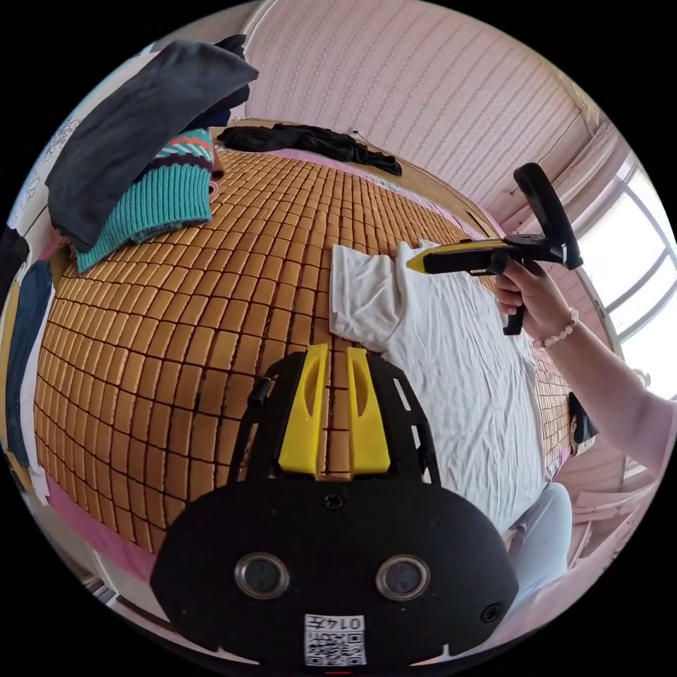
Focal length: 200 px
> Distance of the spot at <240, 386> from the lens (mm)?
159 millimetres
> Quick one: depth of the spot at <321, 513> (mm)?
43 millimetres
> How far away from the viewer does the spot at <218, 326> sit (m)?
0.17 metres
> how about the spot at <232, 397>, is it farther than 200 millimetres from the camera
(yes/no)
no
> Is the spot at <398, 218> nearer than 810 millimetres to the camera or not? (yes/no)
yes
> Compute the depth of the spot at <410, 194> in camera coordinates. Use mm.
594 millimetres
